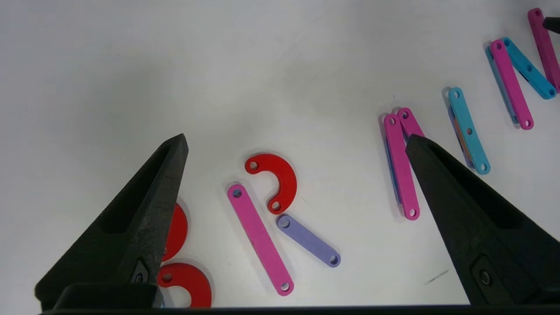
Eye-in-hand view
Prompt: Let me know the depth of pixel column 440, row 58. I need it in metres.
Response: 0.370m.

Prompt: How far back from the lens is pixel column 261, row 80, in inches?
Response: 12.5in.

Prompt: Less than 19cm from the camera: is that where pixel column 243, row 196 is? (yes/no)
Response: No.

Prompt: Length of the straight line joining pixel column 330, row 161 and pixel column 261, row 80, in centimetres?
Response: 12.1cm.

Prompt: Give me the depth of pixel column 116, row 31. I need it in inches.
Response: 11.5in.

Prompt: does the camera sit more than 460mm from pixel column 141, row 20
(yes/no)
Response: No.

